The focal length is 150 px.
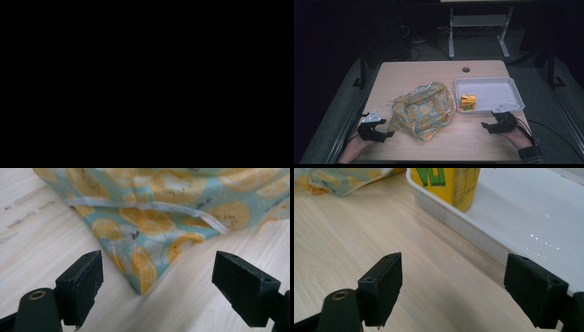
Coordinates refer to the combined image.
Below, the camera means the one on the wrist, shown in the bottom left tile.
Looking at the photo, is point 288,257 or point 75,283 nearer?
point 75,283

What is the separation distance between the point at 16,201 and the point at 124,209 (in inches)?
5.00

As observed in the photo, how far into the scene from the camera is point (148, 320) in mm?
121

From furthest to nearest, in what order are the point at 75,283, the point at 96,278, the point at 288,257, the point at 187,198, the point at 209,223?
1. the point at 288,257
2. the point at 209,223
3. the point at 187,198
4. the point at 96,278
5. the point at 75,283

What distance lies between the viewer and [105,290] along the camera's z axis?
0.128 metres

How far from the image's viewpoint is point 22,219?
15.1 cm

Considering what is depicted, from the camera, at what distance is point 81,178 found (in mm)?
116

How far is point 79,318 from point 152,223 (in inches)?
3.54

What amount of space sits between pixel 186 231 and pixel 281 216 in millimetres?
102

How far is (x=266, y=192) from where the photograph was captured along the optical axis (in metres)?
0.115

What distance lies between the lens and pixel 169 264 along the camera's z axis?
0.132m

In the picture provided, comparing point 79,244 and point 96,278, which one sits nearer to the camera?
point 96,278

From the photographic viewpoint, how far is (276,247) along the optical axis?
0.159 metres

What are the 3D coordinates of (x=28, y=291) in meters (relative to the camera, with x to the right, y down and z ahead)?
(-0.098, 0.035, 0.124)

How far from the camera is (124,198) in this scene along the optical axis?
10.7 centimetres

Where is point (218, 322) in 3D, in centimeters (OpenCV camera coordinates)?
(6.2, 6.1, 12.4)

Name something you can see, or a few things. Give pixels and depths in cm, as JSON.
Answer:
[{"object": "bag", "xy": [143, 281], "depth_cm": 11.5}]

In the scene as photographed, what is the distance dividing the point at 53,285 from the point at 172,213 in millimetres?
120
